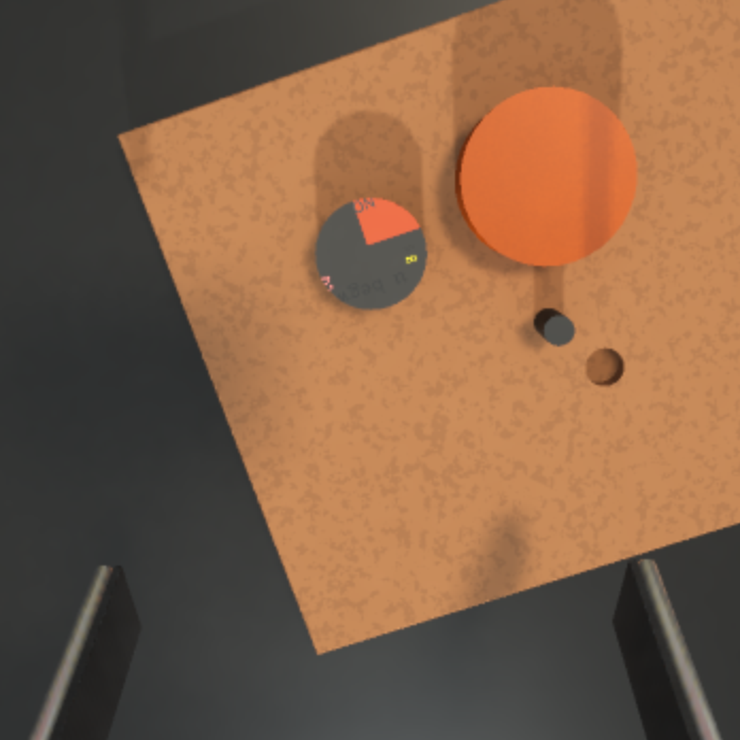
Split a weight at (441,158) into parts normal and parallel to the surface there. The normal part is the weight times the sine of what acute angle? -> about 90 deg
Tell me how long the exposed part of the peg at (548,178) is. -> about 0.6 inches
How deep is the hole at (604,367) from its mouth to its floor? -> about 0.2 inches
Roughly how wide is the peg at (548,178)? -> about 1.5 inches
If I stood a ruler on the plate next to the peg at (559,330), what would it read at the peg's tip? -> about 0.5 inches
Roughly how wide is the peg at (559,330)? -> about 0.3 inches
